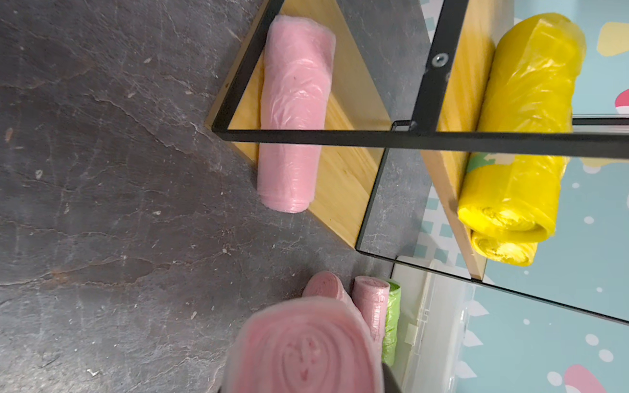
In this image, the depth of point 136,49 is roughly 204 mm.
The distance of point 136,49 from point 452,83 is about 189 mm.
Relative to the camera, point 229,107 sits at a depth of 253 mm.
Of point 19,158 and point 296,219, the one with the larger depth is point 296,219.
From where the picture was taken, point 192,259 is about 255 mm away.
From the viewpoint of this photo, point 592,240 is 656 mm away.
